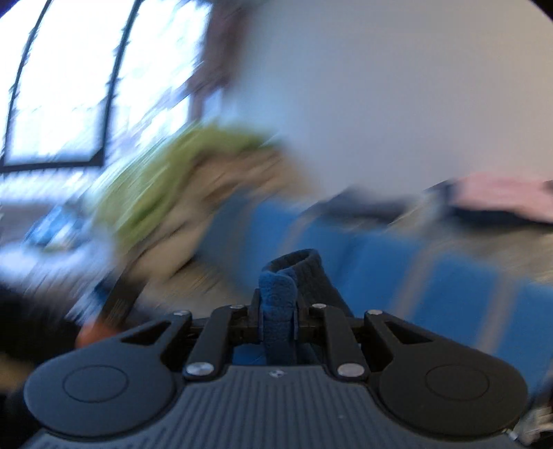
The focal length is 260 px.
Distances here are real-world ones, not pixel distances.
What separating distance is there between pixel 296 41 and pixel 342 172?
82.8 centimetres

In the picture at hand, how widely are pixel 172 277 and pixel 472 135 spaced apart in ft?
3.953

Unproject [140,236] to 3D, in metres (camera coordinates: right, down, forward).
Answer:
(-0.477, -0.001, 0.813)

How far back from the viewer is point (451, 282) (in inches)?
17.95

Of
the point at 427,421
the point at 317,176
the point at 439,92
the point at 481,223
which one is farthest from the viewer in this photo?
the point at 317,176

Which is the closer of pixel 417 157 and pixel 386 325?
pixel 386 325

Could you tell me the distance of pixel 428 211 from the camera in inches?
23.88

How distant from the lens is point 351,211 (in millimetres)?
797

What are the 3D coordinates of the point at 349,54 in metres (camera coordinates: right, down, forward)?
(0.323, -0.810, 0.905)

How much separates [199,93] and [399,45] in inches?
53.71

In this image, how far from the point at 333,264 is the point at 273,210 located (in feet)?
0.998

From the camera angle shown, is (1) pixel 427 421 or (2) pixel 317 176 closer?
(1) pixel 427 421

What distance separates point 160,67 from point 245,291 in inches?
68.80

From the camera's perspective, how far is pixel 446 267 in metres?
0.479

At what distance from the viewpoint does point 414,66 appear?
0.700 meters

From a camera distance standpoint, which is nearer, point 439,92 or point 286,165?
point 439,92

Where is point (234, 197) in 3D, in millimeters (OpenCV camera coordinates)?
(-173, -157, 1029)

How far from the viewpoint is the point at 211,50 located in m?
1.498

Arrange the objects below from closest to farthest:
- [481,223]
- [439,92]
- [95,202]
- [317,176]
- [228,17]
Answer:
[481,223], [439,92], [95,202], [317,176], [228,17]

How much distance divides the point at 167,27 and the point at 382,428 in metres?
2.276

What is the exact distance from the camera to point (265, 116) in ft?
4.521

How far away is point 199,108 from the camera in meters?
1.618

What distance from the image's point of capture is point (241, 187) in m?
1.134
